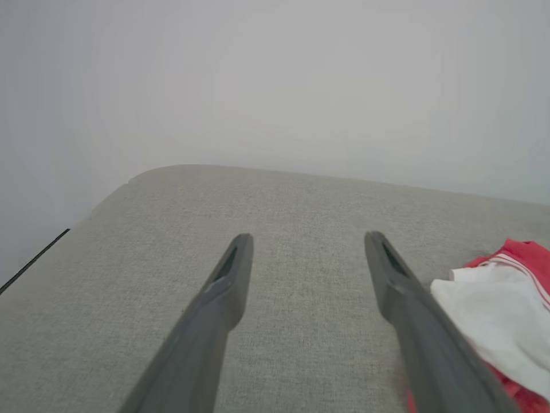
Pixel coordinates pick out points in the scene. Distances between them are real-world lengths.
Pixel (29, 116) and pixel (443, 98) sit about 819 mm from each other.
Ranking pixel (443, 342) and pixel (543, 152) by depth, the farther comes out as pixel (543, 152).
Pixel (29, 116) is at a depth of 602 mm.
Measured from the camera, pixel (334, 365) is 195 mm away.
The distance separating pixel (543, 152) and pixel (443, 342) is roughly 721 mm.
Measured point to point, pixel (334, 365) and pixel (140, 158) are 573 mm apart.
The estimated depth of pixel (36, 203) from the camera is 726 mm.
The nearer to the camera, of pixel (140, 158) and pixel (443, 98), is pixel (443, 98).
